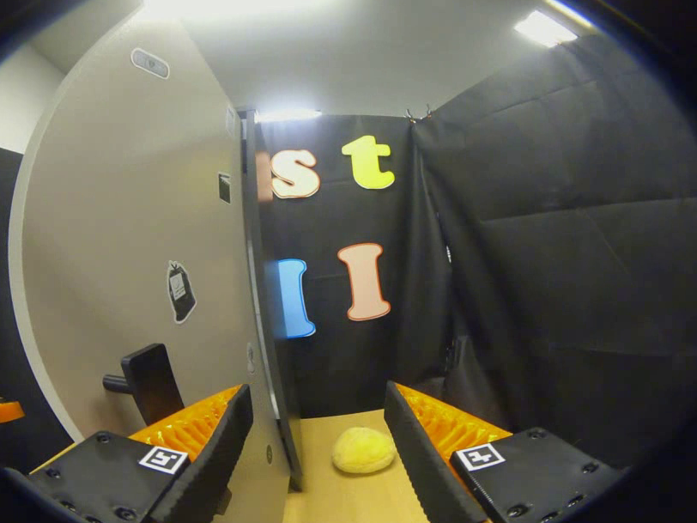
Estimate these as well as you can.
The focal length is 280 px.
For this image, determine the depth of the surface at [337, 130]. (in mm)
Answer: 1092 mm
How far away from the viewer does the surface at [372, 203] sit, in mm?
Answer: 1082 mm
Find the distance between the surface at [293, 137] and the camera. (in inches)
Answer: 40.0 in
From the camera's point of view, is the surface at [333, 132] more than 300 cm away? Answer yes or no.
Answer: No
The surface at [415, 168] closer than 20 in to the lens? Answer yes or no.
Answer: No
